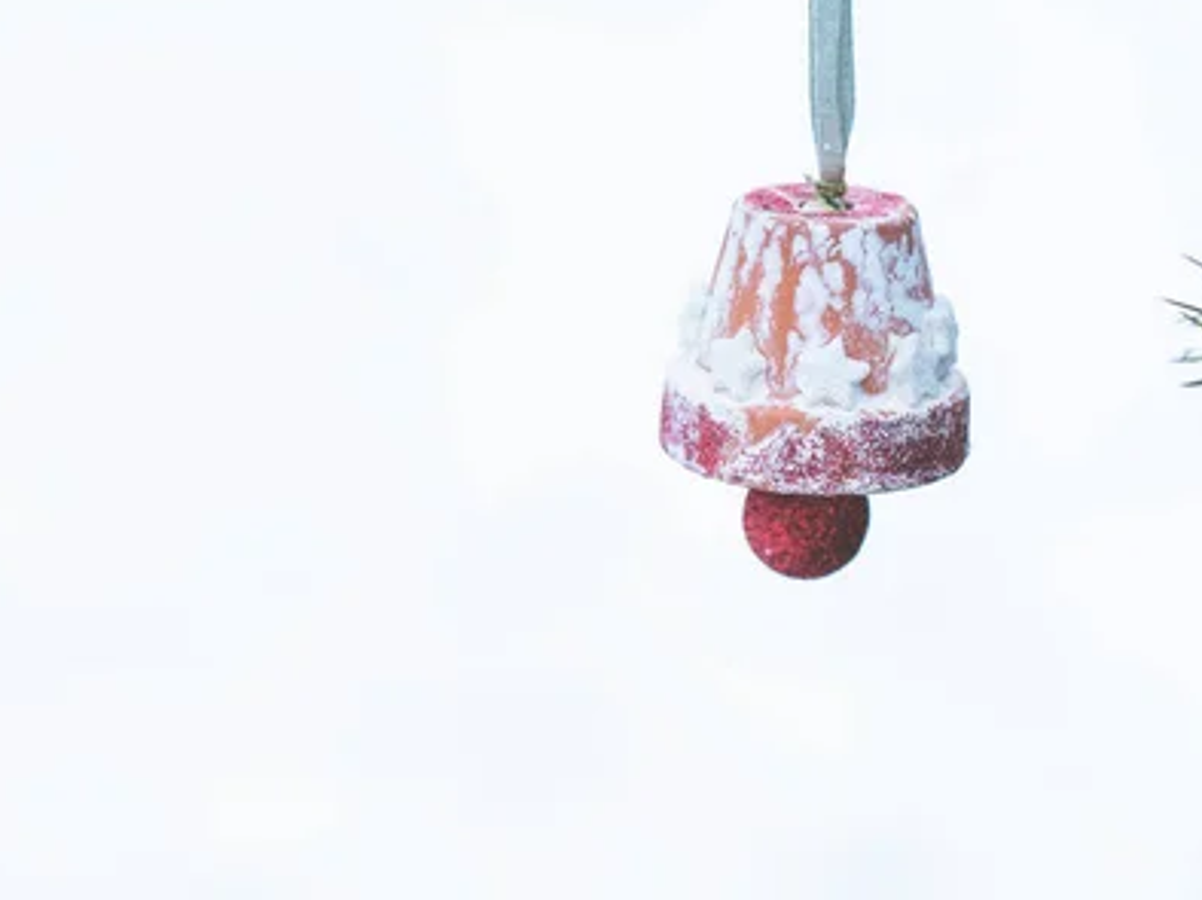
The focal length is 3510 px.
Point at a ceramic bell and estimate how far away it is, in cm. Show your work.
Location: (819, 370)
Edge pixels: (800, 575), (852, 187)
Span in pixels = sqrt((852 - 800)^2 + (575 - 187)^2) = 391 px
Real span ≈ 5.5 cm
Distance from the camera = focal length * real span / span in pixels = 3510 * 5.5 / 391 = 49.4 cm
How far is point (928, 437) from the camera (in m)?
0.49
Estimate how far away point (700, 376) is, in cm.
50.1
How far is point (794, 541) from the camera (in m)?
0.50
